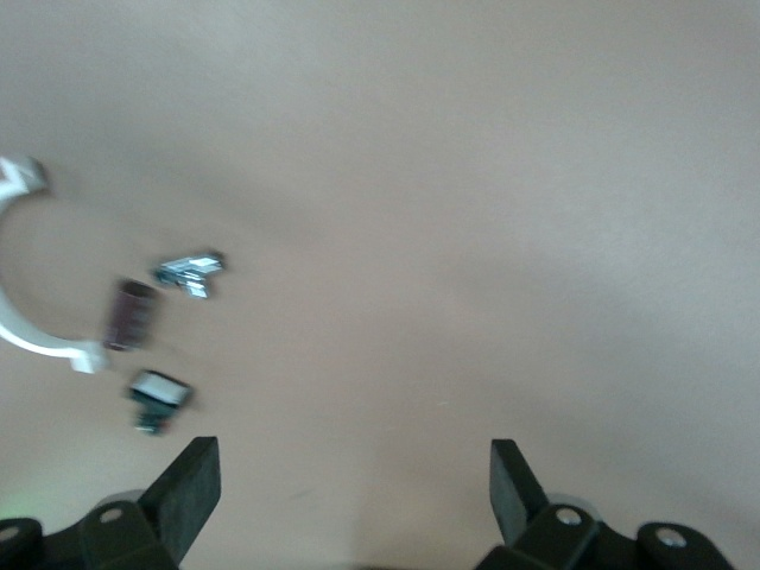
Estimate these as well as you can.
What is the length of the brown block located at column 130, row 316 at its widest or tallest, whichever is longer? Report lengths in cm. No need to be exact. 7cm.
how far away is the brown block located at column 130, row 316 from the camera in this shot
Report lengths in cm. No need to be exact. 41cm.
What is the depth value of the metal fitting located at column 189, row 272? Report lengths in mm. 406mm.
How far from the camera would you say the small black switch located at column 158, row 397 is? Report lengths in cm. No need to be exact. 43cm.
